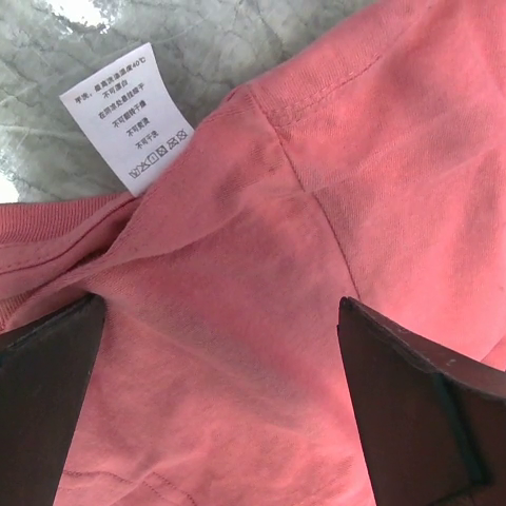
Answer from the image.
- For lining up with the white label, which lateral direction is correct for the gripper?
- left
- In the picture, is the white label further left or further right than the cloth @ (349,173)?
- left
